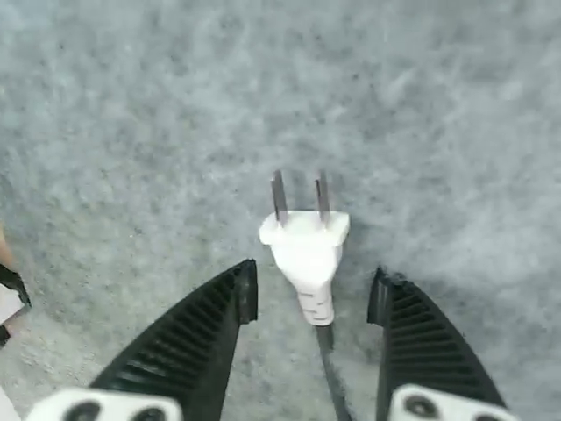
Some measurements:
camera to pixel column 309, row 22 distance pls
(in cm) A rough figure will do.
9 centimeters

hey which is further back, pixel column 196, row 272 or pixel column 148, row 15
pixel column 196, row 272

What is the distance between the camera and pixel column 86, row 317 (cm)? A rough figure will do.
19 centimeters

Guess how far pixel column 481, row 238 is from the lens. (in cm) A rough figure will do.
10 centimeters

